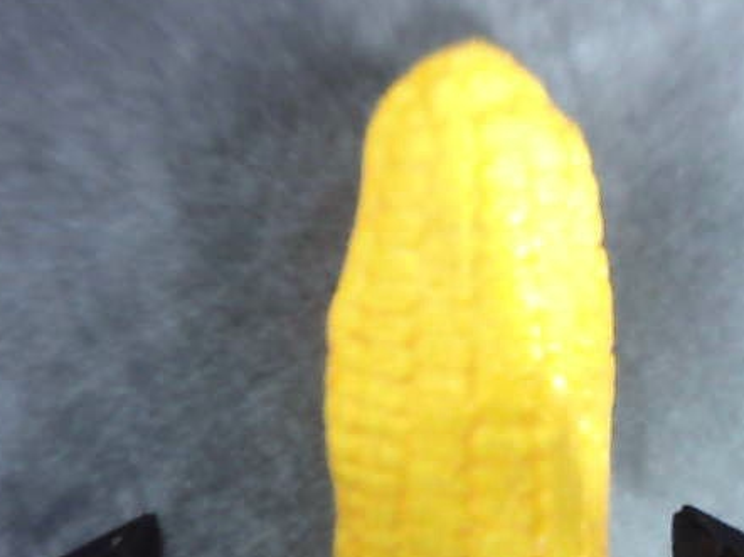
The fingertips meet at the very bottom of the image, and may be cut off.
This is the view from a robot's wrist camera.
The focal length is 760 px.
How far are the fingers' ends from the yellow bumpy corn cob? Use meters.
0.043 meters
